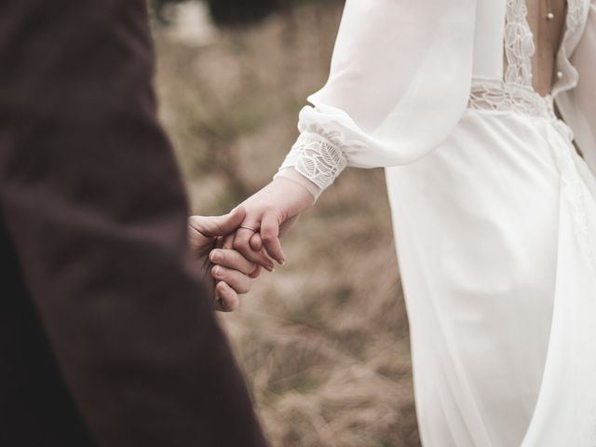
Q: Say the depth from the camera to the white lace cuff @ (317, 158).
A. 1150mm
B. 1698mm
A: A
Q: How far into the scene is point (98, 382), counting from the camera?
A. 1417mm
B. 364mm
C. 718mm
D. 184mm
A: C
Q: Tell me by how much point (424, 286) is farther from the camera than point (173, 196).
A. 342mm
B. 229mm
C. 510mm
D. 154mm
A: C
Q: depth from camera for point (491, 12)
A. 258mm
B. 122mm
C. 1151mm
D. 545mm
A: C
